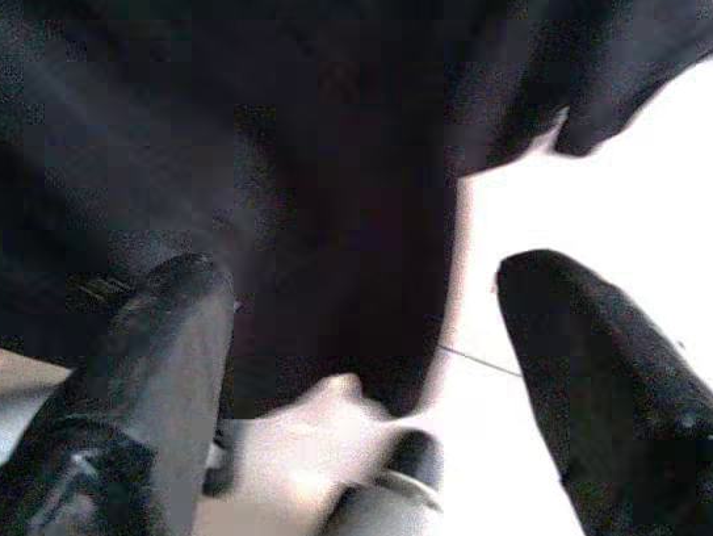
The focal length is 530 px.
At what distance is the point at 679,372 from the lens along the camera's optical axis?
6.2 centimetres

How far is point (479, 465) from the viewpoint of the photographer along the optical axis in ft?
2.033

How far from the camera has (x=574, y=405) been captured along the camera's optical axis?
0.072 metres

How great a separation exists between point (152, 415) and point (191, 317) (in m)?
0.018

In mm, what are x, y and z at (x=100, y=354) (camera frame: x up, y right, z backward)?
(-11, -32, -65)

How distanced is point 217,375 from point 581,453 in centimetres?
5.6

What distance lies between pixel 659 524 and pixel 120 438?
0.062 meters

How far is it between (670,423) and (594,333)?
0.050ft

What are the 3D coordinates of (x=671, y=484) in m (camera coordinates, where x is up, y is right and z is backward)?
(-0.025, 0.036, -0.059)

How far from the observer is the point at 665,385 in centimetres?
6.1

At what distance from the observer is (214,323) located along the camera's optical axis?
0.084m

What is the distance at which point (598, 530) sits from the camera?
0.221 feet

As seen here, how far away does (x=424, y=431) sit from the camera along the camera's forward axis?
0.626 meters

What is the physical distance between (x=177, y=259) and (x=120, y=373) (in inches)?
1.41

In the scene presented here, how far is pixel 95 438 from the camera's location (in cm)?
5.6

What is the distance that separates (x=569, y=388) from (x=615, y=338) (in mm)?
11

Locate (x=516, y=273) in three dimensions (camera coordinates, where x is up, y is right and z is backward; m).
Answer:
(-0.001, 0.030, -0.097)

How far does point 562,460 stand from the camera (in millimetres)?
75
